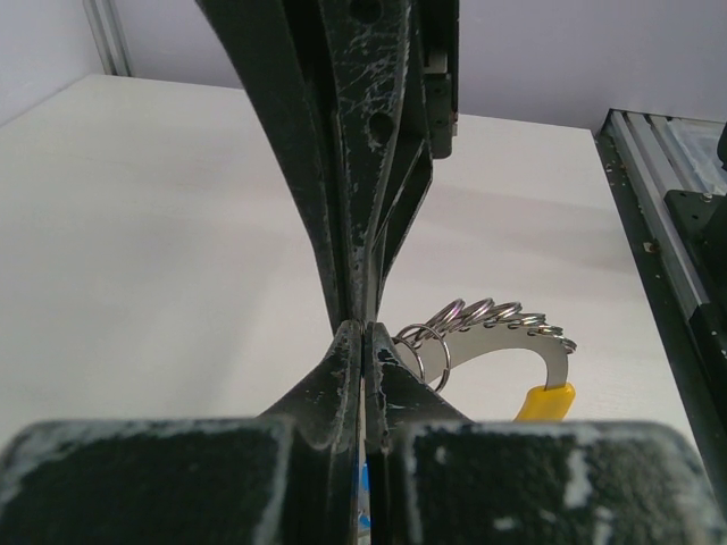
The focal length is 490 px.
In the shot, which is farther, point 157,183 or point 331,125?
point 157,183

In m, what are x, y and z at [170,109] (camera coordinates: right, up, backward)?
(-0.248, 0.210, -0.634)

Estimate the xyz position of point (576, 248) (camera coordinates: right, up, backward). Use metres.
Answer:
(0.196, 0.022, -0.447)

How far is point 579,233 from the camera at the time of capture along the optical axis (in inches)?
18.24

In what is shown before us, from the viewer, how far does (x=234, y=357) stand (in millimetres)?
342

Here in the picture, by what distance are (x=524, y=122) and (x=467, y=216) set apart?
24.1 cm

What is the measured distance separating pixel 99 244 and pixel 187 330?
0.463ft

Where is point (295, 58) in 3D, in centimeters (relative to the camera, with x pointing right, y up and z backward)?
(-1.7, 5.3, -12.2)

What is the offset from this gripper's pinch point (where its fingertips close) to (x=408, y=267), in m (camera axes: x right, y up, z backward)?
(0.038, 0.023, -0.272)

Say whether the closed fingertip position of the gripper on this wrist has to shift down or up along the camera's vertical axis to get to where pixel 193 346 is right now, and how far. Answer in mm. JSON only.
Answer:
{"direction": "down", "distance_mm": 34}

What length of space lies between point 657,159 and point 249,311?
50.3 cm

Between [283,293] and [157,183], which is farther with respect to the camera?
[157,183]

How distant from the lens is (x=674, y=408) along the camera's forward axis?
1.048 feet

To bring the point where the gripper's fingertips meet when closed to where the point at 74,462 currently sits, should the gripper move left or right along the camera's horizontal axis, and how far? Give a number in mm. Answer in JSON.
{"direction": "left", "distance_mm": 19}

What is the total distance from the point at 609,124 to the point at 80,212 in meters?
0.653

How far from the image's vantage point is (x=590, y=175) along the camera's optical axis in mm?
546

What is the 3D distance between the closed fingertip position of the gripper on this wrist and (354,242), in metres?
0.028

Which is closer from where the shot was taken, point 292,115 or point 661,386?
point 292,115

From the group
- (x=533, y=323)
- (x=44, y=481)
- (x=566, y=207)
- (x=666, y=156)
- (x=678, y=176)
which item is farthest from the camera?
(x=666, y=156)

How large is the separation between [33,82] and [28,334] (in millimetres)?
421

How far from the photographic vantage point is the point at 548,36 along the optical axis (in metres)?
0.625

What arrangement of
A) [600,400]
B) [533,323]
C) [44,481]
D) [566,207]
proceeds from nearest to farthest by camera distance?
[44,481], [533,323], [600,400], [566,207]

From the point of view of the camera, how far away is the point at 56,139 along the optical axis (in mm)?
563

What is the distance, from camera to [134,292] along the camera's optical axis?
1.265ft

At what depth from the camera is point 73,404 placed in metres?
0.310

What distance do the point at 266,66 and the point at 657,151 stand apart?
605mm

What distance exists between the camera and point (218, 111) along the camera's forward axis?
63.2 centimetres
